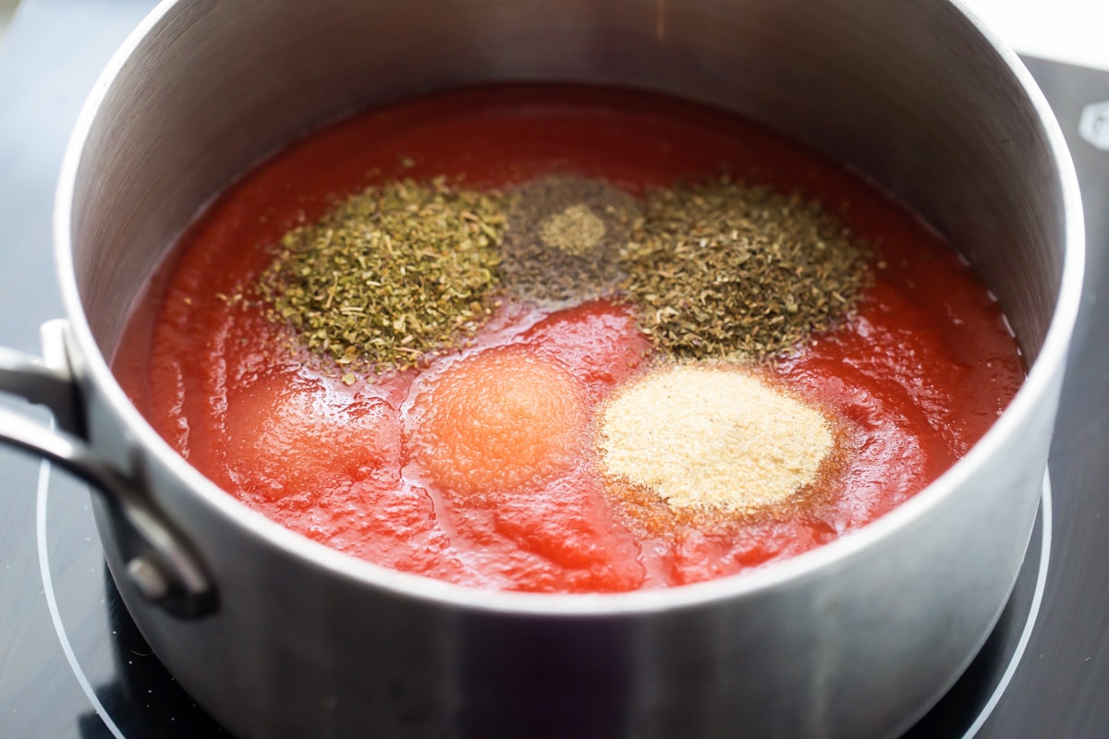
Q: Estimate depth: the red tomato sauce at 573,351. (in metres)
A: It's about 0.315 m away.
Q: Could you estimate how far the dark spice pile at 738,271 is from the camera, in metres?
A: The dark spice pile at 738,271 sits about 0.319 m away.
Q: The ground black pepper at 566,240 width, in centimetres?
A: Looks like 2.9 cm.
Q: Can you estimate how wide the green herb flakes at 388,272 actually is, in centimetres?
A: roughly 4.6 cm
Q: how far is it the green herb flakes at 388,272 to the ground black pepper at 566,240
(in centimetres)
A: It's about 3.6 cm.
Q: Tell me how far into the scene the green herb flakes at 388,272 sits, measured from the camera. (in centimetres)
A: Approximately 31.9 cm.
